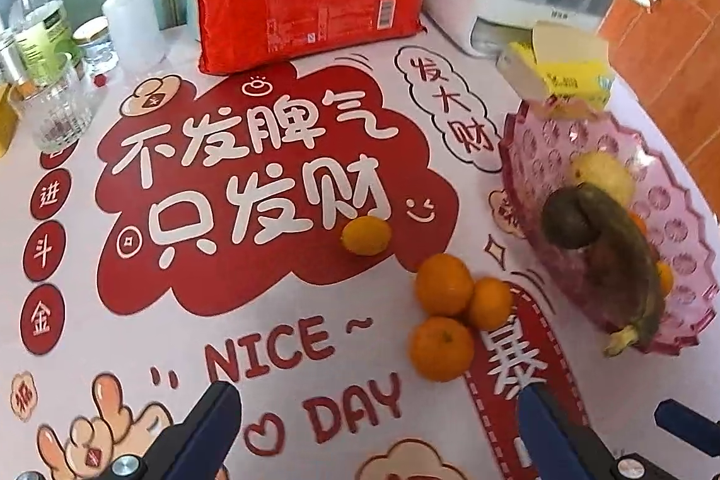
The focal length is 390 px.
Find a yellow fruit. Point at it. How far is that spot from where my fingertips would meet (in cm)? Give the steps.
Where the fingertips would meet: at (373, 384), depth ≈ 13.1 cm
Yellow fruit: at (364, 235), depth ≈ 28.7 cm
Ahead = object depth − fingertip depth = 28.7 − 13.1 = 15.6 cm
Right of the fingertips ≈ -0.7 cm
Down from the fingertips ≈ -7.0 cm
Straight-line distance = √(ahead² + right² + down²) = √(15.6² + (-0.7)² + (-7.0)²) = 17.1 cm
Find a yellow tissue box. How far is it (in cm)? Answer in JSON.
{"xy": [560, 70], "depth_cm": 39.0}
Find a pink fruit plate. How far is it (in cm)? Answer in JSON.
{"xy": [539, 147], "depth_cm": 34.3}
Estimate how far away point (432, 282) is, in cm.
26.9
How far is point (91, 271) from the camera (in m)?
0.26
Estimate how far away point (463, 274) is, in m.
0.27
